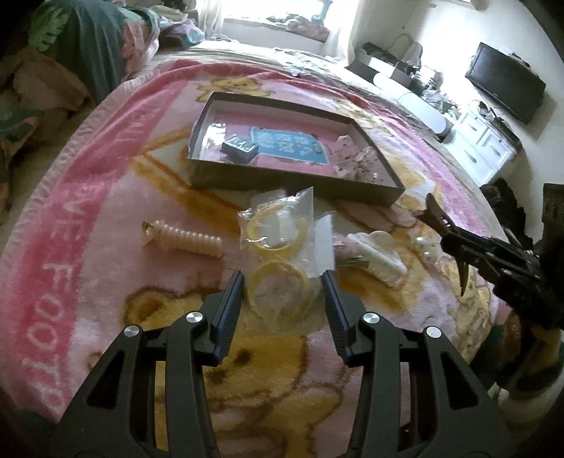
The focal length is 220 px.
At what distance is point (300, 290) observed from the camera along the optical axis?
0.358ft

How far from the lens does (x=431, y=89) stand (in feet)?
4.908

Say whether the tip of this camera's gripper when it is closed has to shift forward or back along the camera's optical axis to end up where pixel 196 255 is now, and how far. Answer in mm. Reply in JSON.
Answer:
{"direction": "forward", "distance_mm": 45}

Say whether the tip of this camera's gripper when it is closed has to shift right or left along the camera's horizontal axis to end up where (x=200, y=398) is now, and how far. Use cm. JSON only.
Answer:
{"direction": "left", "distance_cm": 2.2}

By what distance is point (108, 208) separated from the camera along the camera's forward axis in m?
0.179

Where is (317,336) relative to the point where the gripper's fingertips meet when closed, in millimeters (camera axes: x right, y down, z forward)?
(29, 55, 25)

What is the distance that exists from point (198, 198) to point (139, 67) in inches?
25.35

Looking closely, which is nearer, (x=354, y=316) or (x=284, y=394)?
(x=354, y=316)

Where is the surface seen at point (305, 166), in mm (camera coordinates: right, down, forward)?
(35, -85, 308)

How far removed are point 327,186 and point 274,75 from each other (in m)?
0.545

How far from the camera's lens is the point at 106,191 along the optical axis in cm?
19.2

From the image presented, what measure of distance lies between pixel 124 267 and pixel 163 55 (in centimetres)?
105.1

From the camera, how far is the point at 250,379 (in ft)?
0.406

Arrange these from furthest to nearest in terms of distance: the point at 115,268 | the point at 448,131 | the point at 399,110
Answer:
the point at 448,131, the point at 399,110, the point at 115,268

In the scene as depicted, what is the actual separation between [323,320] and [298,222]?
0.059m

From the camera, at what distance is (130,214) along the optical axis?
0.185 m

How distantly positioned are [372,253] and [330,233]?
5.2 cm

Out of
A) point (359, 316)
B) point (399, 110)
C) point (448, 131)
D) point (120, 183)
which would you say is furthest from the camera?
point (448, 131)

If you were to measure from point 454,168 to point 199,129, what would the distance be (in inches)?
35.12

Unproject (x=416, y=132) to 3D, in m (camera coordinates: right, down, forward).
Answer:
(0.533, -0.363, 0.685)

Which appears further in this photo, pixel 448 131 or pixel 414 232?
pixel 448 131

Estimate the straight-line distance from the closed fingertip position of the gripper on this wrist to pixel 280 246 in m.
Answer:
0.025

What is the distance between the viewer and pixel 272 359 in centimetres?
13.8

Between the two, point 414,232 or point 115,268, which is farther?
point 414,232

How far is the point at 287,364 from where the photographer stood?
13.7cm

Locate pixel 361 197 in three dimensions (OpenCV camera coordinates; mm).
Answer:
(109, -37, 283)

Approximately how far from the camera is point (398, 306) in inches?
7.64
